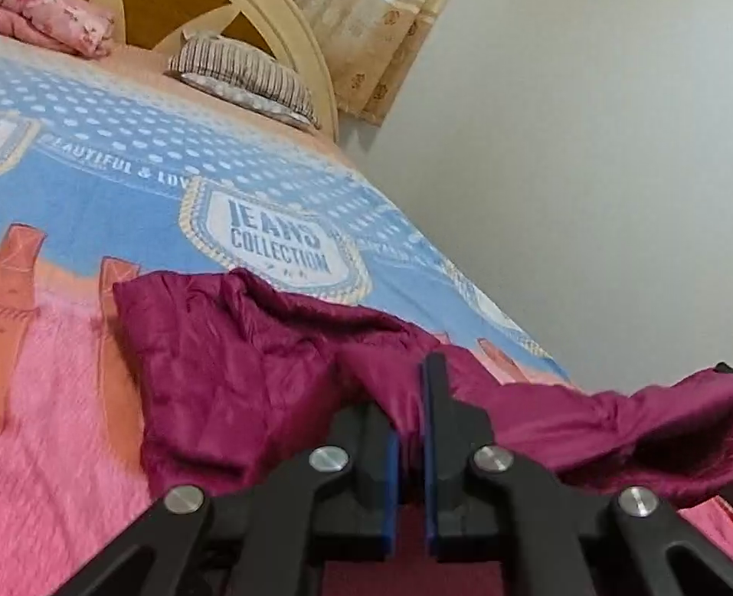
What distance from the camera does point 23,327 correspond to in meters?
0.309

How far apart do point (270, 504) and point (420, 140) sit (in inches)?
89.11

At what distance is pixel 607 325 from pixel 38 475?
62.56 inches

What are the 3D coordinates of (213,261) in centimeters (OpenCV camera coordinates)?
(-18.8, -4.1, 55.6)

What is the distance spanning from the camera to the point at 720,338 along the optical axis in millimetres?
1113

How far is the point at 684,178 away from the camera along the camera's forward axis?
1.246 m

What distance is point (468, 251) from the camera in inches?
80.09

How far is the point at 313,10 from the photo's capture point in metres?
1.640

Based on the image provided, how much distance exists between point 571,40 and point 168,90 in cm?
161.3

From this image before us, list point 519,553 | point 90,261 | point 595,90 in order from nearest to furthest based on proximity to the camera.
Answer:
point 519,553 → point 90,261 → point 595,90

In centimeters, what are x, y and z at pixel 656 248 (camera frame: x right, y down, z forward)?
(93.7, -14.1, 132.0)

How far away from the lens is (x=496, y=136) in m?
1.963

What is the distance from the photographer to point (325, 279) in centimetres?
67.2

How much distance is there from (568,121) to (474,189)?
1.778ft

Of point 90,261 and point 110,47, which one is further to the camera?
point 110,47

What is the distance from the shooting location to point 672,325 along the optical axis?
125.4cm

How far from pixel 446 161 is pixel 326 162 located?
3.447 ft

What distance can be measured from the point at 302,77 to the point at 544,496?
6.324 feet

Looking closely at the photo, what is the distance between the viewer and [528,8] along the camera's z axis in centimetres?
187.0

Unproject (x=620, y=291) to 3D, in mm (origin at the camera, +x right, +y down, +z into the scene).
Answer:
(844, -6, 1422)

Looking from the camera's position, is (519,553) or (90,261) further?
(90,261)

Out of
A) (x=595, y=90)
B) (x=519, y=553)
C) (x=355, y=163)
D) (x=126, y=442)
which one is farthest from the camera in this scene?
(x=355, y=163)
